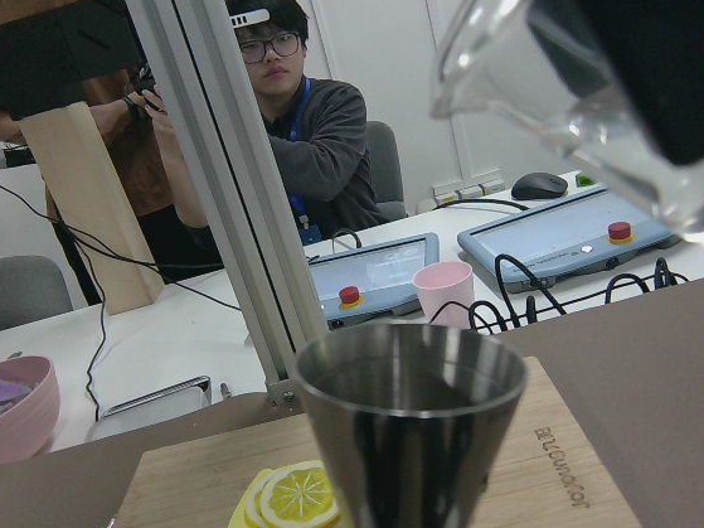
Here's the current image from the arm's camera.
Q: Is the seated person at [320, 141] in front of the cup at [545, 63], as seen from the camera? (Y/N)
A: N
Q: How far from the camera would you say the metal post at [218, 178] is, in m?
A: Roughly 0.444 m
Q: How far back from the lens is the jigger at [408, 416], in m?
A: Roughly 0.092 m
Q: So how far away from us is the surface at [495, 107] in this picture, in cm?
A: Roughly 14.1 cm
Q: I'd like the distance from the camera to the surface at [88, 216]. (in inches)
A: Roughly 42.8 in
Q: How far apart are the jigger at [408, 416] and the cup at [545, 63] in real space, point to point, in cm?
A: Roughly 7.9 cm
